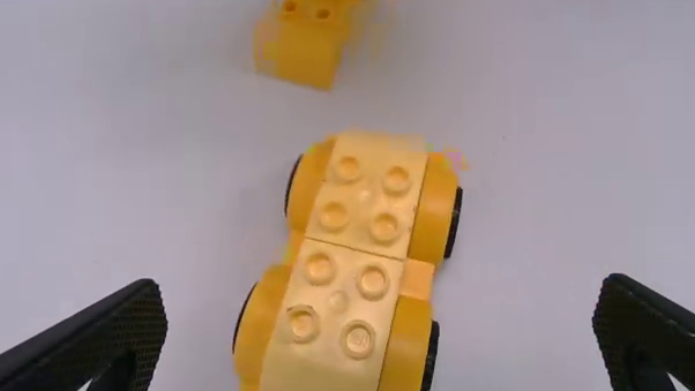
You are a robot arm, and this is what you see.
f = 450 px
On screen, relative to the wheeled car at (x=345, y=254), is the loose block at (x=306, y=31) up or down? up
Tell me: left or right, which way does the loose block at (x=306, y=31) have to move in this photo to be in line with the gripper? right
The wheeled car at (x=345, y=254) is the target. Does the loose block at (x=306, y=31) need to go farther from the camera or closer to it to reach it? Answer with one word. closer
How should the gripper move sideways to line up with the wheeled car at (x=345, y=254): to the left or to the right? left
